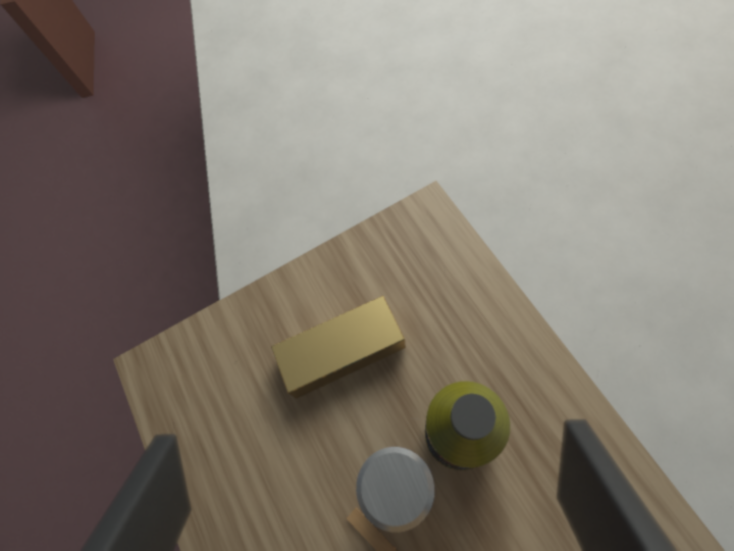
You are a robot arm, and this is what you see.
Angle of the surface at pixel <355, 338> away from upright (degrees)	90
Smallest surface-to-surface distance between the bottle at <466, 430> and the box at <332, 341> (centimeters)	6.5
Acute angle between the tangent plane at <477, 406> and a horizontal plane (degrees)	0
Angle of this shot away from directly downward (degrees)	24
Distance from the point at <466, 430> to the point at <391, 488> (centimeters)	6.3
